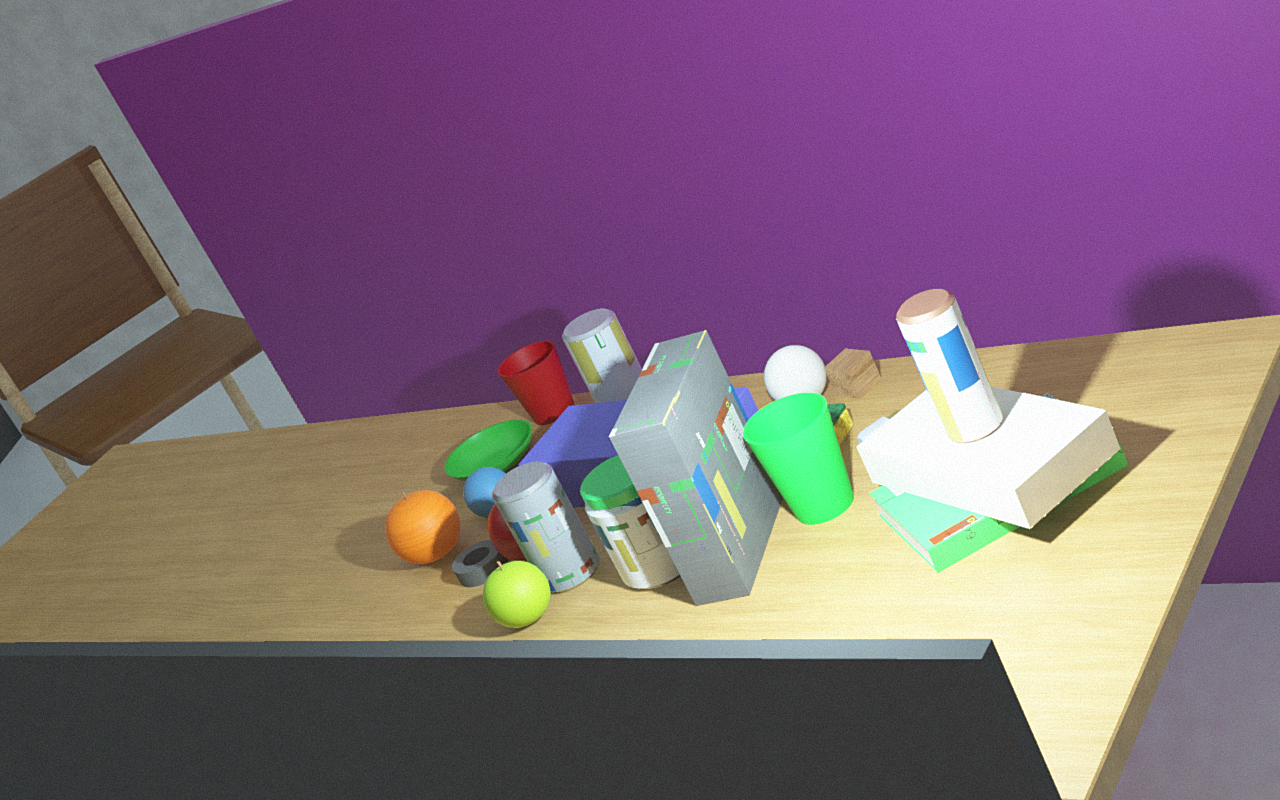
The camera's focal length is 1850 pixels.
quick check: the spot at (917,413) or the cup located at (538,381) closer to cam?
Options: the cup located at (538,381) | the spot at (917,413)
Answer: the spot at (917,413)
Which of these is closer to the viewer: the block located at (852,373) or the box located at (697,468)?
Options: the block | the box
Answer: the box
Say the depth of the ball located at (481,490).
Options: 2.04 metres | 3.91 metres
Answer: 2.04 metres
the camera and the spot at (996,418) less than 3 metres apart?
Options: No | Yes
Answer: Yes
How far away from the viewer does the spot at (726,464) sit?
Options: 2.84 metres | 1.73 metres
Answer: 1.73 metres
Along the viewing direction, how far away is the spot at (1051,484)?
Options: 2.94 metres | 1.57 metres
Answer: 1.57 metres
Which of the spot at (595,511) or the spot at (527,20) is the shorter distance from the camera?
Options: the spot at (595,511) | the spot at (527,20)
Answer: the spot at (595,511)
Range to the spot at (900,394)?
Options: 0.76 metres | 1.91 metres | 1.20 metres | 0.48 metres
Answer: 1.91 metres
